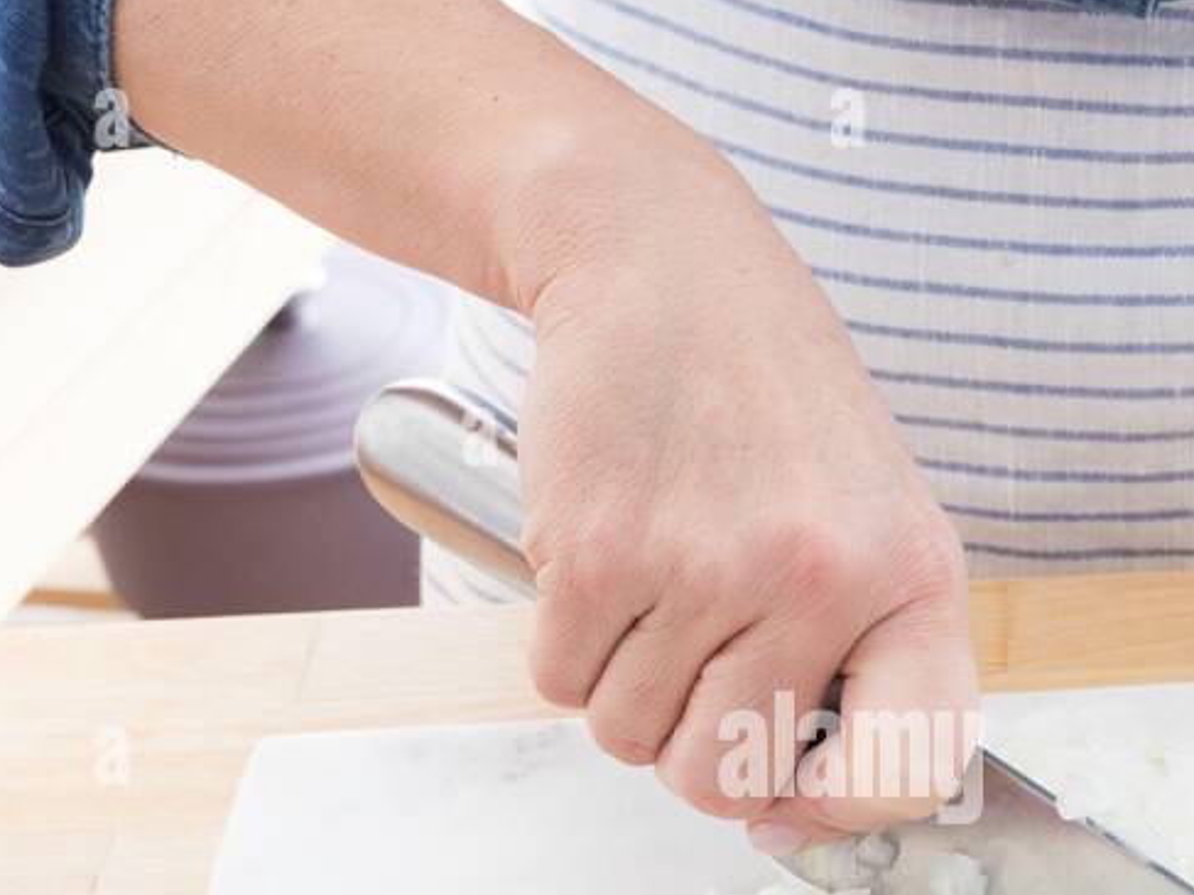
> Estimate the real-world distance between point (761, 52) and the knife handle at (457, 479).
(A) 44.0 cm
(B) 28.3 cm
(C) 11.7 cm
(D) 18.2 cm
C
> Estimate the real-world distance between point (1185, 143) and point (378, 866).
(A) 32.2 cm
(B) 22.6 cm
B
> From where this photo was taken, how far away is the knife handle at (457, 479)?
(A) 9.6 cm
(B) 85.0 cm
(C) 19.9 cm
(D) 41.1 cm
B
> Point (1185, 143) — depth?
(A) 61.4 cm
(B) 87.2 cm
B
> How far is point (378, 866) from where the picture was taken?
(A) 83.0 cm
(B) 57.8 cm
A
> Is point (1182, 700) more than 40 cm from where the picture was taken?
(A) Yes
(B) No
A
> Point (761, 52) — depth?
(A) 174.4 cm
(B) 44.9 cm
(C) 343.6 cm
(D) 88.5 cm
D
